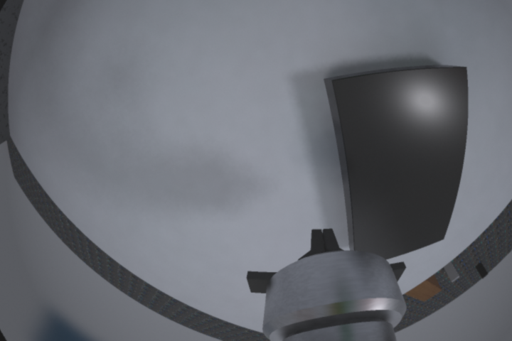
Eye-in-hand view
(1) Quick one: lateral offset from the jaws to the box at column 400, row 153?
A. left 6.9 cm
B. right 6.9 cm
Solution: B
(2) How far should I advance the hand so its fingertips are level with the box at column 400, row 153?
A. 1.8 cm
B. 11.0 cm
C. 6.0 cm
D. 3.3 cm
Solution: D
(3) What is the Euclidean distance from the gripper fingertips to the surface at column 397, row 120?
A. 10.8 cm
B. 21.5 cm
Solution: A
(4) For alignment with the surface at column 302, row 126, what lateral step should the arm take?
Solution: left 1.4 cm
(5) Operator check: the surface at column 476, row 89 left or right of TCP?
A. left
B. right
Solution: B
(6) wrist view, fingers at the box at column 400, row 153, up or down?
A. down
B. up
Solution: B
